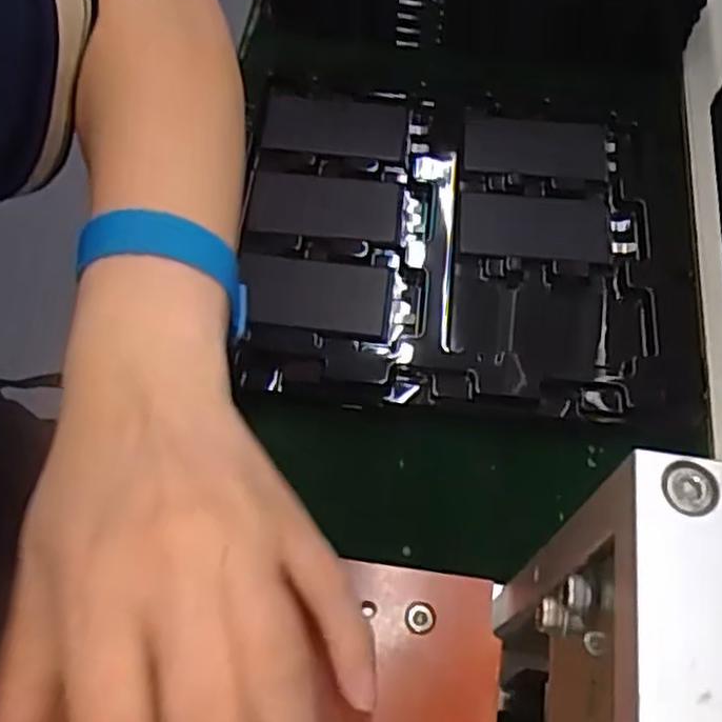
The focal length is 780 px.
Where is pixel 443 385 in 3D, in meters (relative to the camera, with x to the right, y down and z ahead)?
(0.042, 0.012, 0.392)

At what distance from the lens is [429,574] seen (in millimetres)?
260

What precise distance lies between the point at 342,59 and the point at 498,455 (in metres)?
0.302

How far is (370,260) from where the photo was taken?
0.428 m

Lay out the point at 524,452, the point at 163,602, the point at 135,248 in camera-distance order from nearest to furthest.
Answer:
the point at 163,602
the point at 135,248
the point at 524,452

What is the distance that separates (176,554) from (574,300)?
0.282m

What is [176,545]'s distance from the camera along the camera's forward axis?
0.206 metres

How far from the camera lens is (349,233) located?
430mm

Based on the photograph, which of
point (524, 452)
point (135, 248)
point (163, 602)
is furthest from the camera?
point (524, 452)

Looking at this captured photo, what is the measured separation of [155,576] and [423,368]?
215 millimetres

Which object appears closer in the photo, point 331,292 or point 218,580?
point 218,580

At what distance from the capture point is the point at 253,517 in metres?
0.219

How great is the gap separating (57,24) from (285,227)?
0.163 meters

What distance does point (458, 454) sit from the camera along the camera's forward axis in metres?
0.395

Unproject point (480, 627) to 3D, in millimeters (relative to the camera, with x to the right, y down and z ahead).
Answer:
(39, 86, 254)

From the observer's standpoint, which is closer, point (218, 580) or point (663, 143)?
point (218, 580)

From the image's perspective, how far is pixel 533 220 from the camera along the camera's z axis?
0.433 m

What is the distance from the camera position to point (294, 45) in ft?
1.790

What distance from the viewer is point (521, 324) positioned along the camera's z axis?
0.423 m

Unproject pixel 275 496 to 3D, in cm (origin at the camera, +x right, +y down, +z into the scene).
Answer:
(-2.5, 3.9, 23.1)

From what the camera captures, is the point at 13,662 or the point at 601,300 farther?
the point at 601,300

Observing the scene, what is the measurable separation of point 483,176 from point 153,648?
0.335 meters

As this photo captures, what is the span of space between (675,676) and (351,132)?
0.390 m
